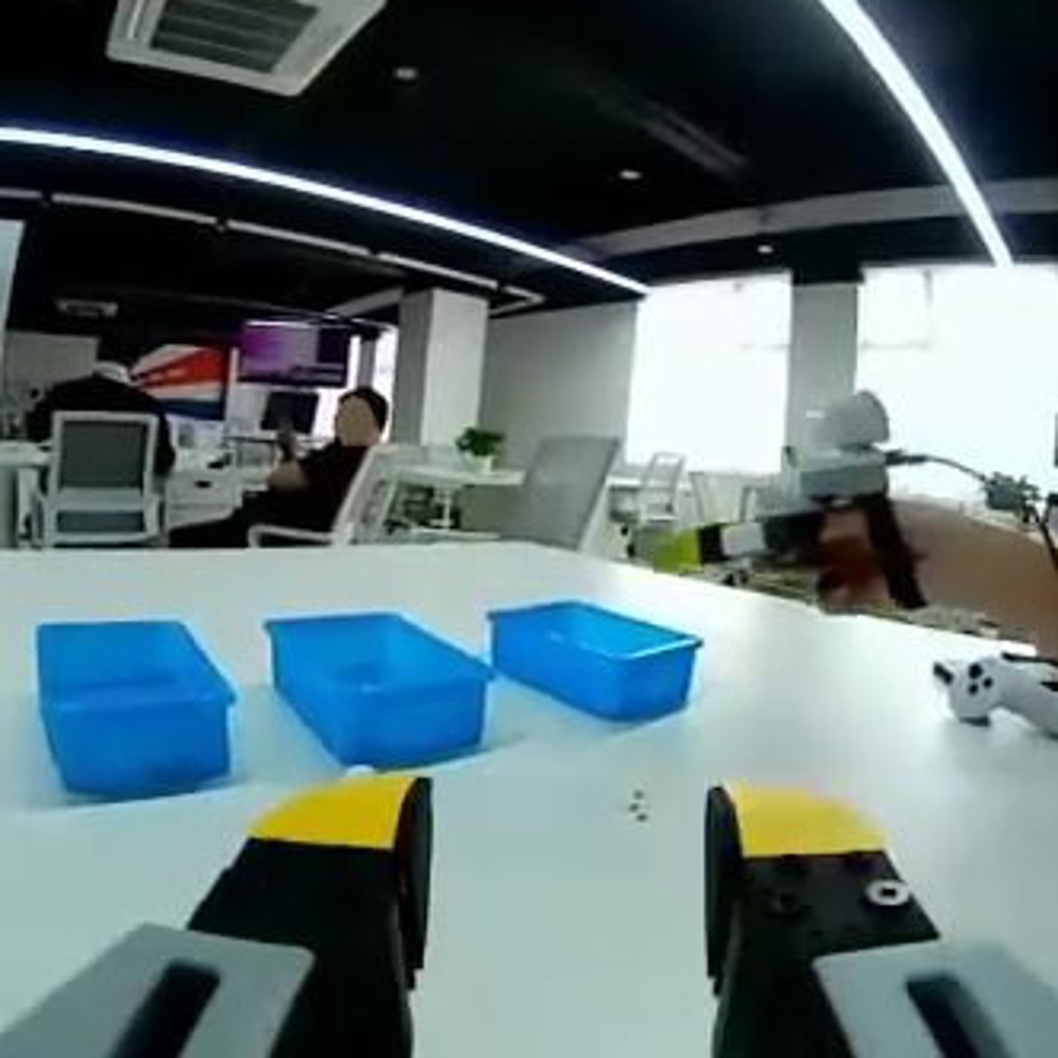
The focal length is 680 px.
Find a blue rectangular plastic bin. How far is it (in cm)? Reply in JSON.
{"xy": [603, 661], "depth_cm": 52.0}
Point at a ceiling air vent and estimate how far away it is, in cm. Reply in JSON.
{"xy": [205, 7], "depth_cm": 172.2}
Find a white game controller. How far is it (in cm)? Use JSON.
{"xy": [986, 683], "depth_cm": 50.0}
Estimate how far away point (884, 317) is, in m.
3.974
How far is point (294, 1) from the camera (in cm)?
178.4
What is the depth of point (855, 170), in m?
3.279
